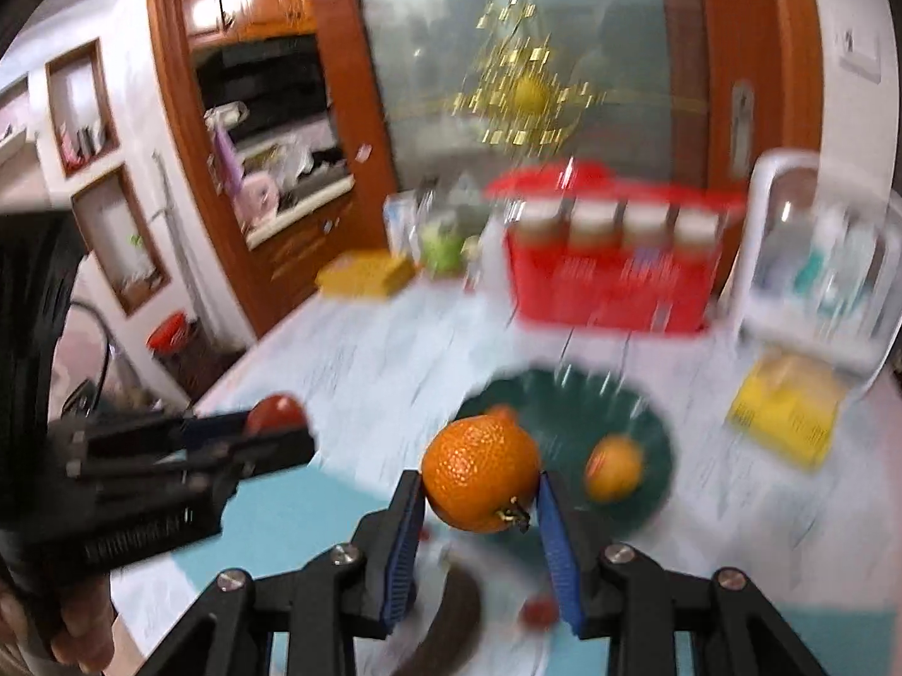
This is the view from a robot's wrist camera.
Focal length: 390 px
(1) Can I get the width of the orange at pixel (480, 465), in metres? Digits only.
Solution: 0.035
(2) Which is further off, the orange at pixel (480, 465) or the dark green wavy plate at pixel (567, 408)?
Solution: dark green wavy plate
